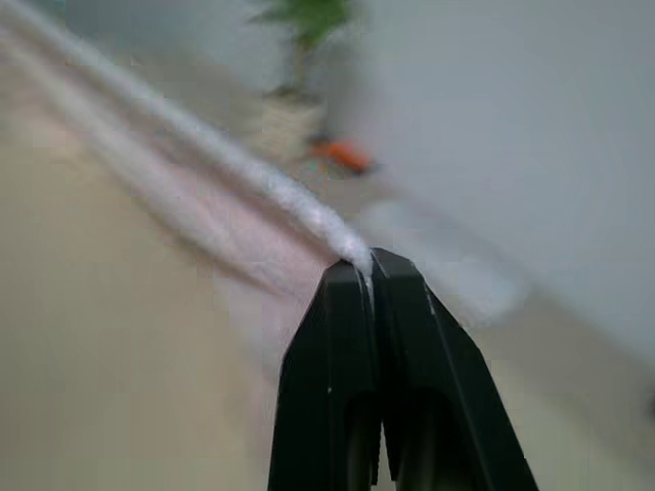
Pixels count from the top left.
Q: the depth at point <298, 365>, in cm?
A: 6.3 cm
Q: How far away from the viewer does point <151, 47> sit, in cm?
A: 92.2 cm
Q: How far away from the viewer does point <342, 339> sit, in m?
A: 0.064 m
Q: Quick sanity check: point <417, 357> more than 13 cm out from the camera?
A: No
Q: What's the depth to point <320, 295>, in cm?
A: 7.4 cm
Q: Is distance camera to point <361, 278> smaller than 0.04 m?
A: No
